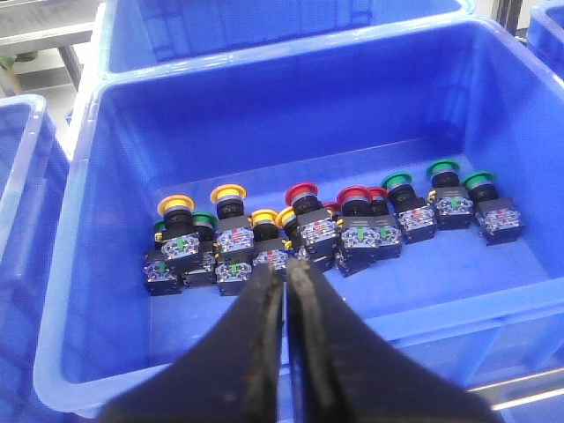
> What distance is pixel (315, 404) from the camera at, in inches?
I'd say 3.1 in.
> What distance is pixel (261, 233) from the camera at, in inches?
I'd say 18.4 in.
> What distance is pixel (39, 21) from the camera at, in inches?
I'd say 40.0 in.
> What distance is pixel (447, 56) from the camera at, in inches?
I'd say 19.3 in.
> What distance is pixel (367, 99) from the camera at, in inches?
I'd say 20.3 in.
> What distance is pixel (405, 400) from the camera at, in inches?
I'd say 2.4 in.
